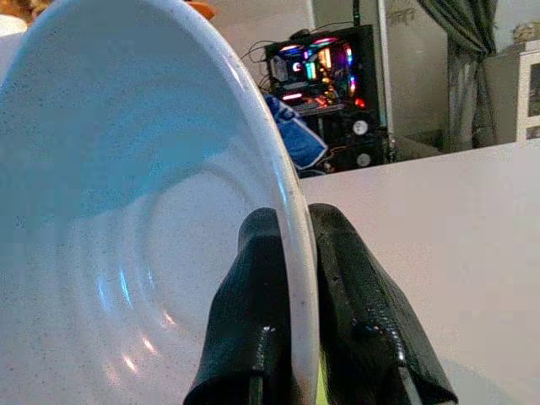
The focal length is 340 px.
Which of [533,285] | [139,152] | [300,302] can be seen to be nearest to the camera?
[300,302]

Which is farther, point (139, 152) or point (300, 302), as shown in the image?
point (139, 152)

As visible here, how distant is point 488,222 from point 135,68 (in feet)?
1.70

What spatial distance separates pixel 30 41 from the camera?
3.79 inches

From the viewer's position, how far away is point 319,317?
64 millimetres

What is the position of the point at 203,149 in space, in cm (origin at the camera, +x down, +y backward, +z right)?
(-1.7, -12.1, -2.3)

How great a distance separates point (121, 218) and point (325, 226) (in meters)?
0.10

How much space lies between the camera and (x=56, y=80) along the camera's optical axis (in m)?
0.11

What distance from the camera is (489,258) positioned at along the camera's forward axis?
39.6 cm

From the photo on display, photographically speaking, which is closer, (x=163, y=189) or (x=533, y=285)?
(x=163, y=189)

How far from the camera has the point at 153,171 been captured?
13.4 cm

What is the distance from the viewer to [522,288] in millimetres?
337

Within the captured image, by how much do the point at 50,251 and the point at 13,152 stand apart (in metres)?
0.04

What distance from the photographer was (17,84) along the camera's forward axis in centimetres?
11.1

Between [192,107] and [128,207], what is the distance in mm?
57

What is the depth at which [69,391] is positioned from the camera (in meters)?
0.14

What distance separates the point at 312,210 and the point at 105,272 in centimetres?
10.7

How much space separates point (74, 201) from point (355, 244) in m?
0.12

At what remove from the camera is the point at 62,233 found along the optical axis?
0.14 metres

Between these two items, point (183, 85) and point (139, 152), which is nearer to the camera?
point (183, 85)

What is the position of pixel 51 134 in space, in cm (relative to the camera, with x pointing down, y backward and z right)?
(-2.4, -12.9, -8.3)

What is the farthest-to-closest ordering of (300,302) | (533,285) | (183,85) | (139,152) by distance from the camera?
(533,285), (139,152), (183,85), (300,302)

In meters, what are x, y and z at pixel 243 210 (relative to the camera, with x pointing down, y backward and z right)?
(0.004, -0.117, -0.009)
